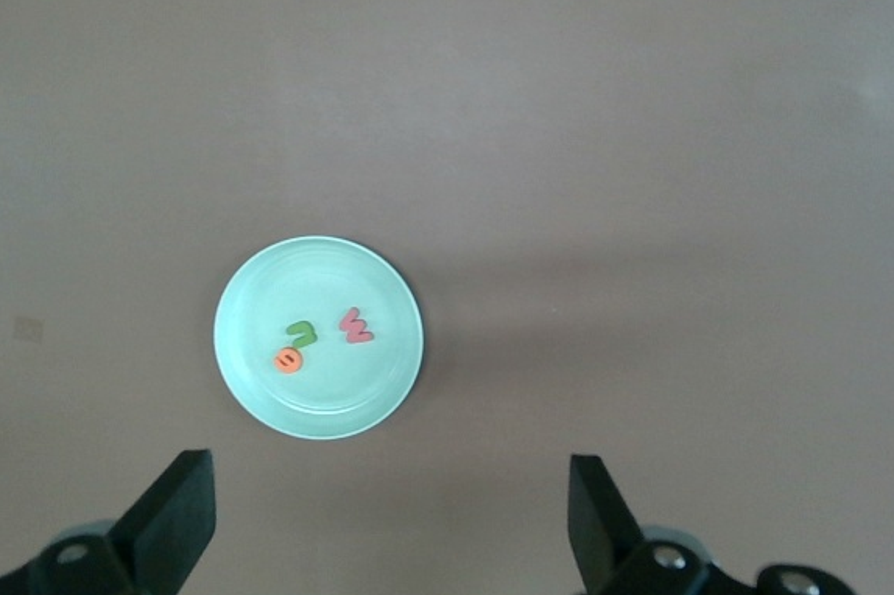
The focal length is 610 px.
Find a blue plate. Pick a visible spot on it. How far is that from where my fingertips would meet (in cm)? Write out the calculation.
Where the fingertips would meet: pixel (397, 466), depth ≈ 16.4 cm
Blue plate: pixel (313, 306), depth ≈ 58.7 cm
Ahead = object depth - fingertip depth = 58.7 - 16.4 = 42.3 cm
Right of the fingertips ≈ -10.9 cm
Down from the fingertips ≈ -0.2 cm
Straight-line distance = √(ahead² + right² + down²) = √(42.3² + (-10.9)² + (-0.2)²) = 43.7 cm
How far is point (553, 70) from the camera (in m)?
0.557
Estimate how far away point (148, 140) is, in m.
0.577
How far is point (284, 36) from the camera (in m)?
0.561
